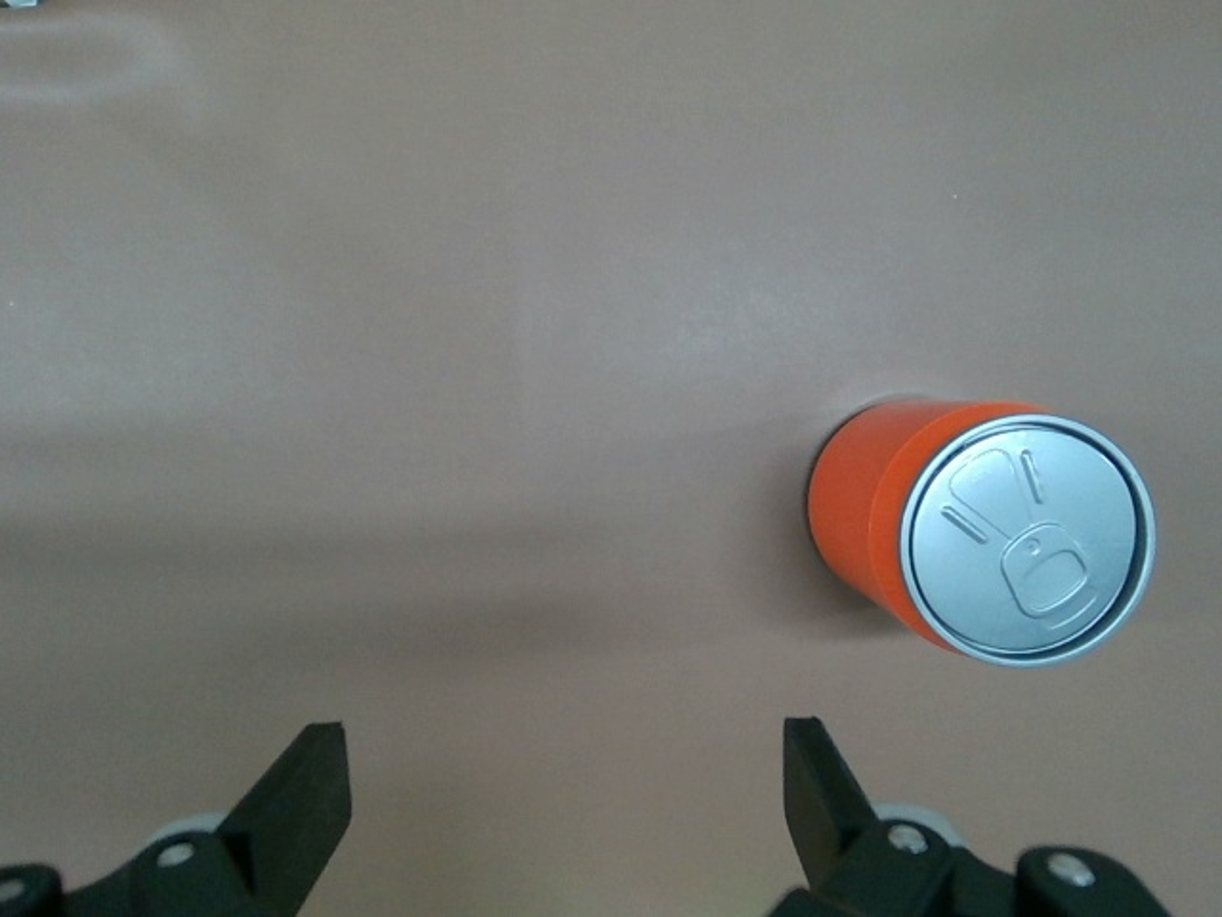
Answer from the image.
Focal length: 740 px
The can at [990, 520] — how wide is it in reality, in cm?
Approximately 16 cm
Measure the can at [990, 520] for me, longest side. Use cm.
Approximately 25 cm
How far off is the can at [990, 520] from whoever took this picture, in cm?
Approximately 47 cm
